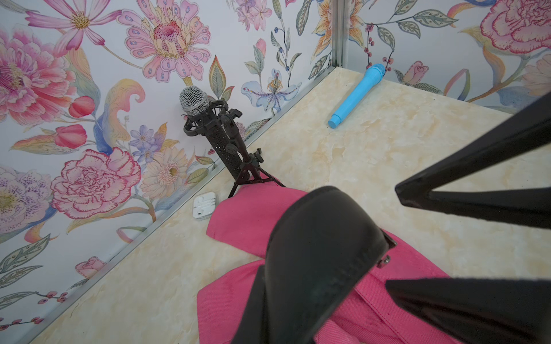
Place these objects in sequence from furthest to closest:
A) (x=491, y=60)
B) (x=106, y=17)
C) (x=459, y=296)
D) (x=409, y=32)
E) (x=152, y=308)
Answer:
1. (x=409, y=32)
2. (x=491, y=60)
3. (x=152, y=308)
4. (x=106, y=17)
5. (x=459, y=296)

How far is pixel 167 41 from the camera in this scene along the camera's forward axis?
0.355 m

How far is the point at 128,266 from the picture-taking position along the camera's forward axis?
0.437 meters

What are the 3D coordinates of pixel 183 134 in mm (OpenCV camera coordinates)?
(-208, -74, 453)

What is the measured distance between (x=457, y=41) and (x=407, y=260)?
0.500 meters

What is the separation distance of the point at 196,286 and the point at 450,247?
45.5 centimetres

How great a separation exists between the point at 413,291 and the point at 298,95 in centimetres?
63.3

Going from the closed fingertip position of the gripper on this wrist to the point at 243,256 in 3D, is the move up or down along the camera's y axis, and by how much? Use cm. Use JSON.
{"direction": "down", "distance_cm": 11.5}

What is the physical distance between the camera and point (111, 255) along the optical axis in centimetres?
47.5

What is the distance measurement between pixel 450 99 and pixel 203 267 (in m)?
0.686

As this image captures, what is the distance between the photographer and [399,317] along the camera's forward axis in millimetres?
252

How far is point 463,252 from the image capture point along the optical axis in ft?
1.017

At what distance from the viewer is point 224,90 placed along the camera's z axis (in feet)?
1.551

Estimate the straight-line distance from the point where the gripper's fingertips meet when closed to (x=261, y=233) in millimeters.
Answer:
297

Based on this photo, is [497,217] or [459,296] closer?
[459,296]

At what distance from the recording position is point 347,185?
420 millimetres

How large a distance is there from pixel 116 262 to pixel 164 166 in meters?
0.238

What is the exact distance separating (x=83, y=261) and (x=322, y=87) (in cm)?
76.6

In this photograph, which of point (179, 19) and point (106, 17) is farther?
point (179, 19)

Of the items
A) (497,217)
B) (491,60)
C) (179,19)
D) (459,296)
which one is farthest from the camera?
(491,60)

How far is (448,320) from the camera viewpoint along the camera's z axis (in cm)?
6.5

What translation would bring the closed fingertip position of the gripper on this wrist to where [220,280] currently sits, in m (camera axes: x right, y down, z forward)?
(-0.092, 0.138, 0.248)

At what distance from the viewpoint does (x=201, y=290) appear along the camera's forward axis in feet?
1.124

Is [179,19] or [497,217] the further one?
[179,19]

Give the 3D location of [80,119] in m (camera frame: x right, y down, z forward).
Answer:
(-0.324, -0.076, 0.325)

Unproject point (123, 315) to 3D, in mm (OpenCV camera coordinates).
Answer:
(-295, 275, 382)

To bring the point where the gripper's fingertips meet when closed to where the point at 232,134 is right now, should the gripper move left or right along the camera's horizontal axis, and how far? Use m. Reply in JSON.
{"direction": "left", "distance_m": 0.070}
